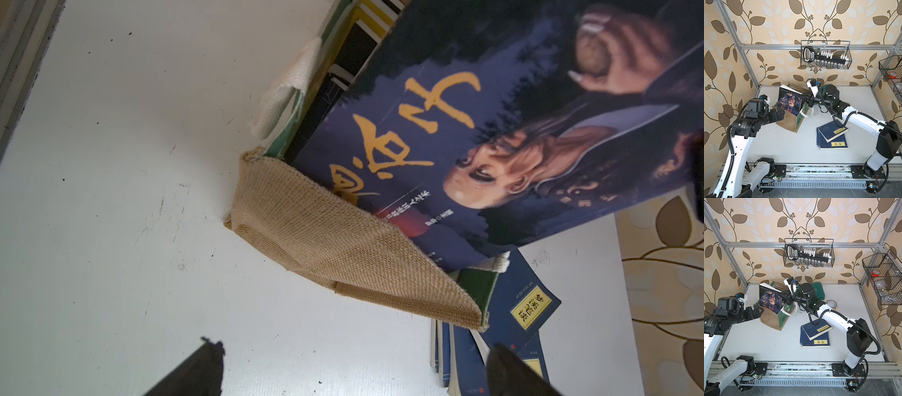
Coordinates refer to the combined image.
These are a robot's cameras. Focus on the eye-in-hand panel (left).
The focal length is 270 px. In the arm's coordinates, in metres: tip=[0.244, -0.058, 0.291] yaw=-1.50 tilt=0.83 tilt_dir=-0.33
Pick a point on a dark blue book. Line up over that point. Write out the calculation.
Dark blue book: pixel (511, 135)
Spot straight below the gripper: (269, 308)
Offset right in the picture ≈ 0.071 m
Offset up in the picture ≈ 0.088 m
Picture right, in the arm's axes = (cos(yaw), sin(yaw)) = (cos(-1.50), sin(-1.50)) = (0.071, -0.997)
Picture up, in the arm's axes = (-sin(yaw), cos(yaw)) = (0.997, 0.071)
Move = offset right · picture right + offset up · picture up = 0.071 · (0.071, -0.997) + 0.088 · (0.997, 0.071) = (0.093, -0.065) m
New position = tip + move = (0.244, -0.058) + (0.093, -0.065) = (0.337, -0.123) m
Length of the move = √(0.093² + (-0.065)²) = 0.113 m
Lined up to begin with (within 0.02 m)? 0.113 ≥ 0.02, so no
